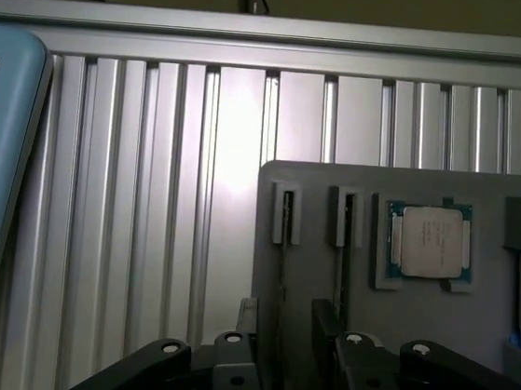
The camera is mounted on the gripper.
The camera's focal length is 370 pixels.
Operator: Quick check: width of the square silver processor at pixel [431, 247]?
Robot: I'd estimate 0.048 m.
